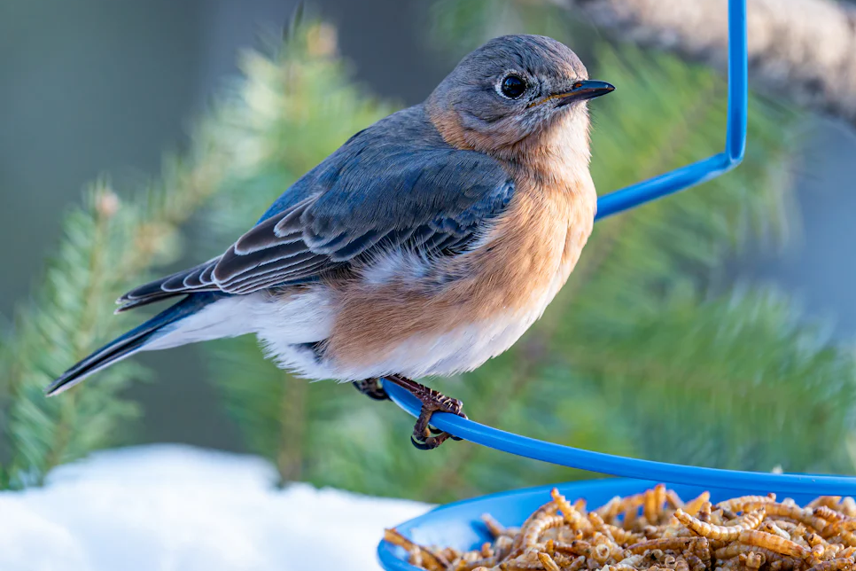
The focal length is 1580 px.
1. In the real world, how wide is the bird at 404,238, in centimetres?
roughly 6.2 centimetres
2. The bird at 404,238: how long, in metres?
roughly 0.155 metres
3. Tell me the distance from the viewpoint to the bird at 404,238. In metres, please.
roughly 0.379 metres
